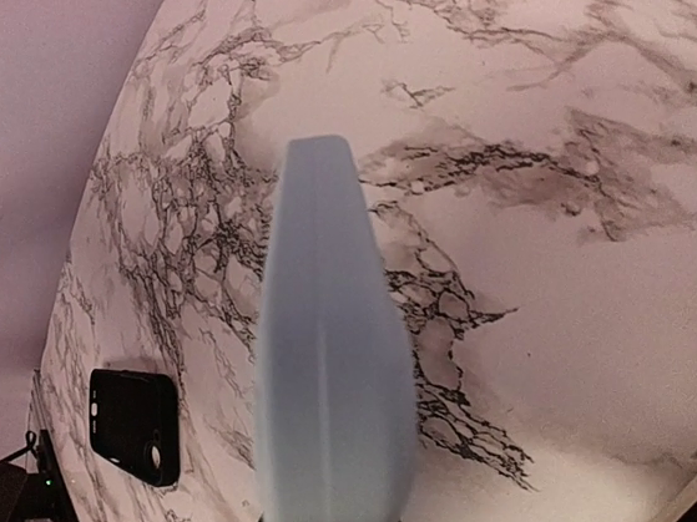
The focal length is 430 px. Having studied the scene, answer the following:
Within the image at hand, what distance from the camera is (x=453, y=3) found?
0.17m

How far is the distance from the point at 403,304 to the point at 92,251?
37.7 cm

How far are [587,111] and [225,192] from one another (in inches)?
7.78

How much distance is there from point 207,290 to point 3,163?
417mm

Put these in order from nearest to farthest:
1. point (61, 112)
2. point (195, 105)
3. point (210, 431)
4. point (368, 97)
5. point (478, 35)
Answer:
point (478, 35) < point (368, 97) < point (210, 431) < point (195, 105) < point (61, 112)

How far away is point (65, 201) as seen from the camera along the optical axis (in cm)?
48.8

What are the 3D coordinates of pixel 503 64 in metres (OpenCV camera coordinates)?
(0.060, -0.076, 0.148)

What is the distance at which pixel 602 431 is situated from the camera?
0.348 feet

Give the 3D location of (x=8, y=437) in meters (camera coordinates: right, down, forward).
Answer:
(-0.579, 0.303, 0.528)

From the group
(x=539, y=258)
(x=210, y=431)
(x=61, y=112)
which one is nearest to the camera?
(x=539, y=258)

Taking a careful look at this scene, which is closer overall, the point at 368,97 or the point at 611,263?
the point at 611,263

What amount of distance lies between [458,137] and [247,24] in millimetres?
208

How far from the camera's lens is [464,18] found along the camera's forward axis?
162mm

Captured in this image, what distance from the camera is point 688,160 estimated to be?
0.10 meters

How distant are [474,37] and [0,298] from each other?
635mm

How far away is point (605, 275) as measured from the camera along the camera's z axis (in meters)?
0.12

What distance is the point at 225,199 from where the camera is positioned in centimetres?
24.6

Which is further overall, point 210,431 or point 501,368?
point 210,431

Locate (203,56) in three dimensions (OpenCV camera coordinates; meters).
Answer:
(-0.116, -0.168, 0.310)

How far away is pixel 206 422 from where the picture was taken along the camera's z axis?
0.22m

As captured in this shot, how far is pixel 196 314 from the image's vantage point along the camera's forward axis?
24.5cm

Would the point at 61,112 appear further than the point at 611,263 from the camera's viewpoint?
Yes

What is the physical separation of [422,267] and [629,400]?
86mm
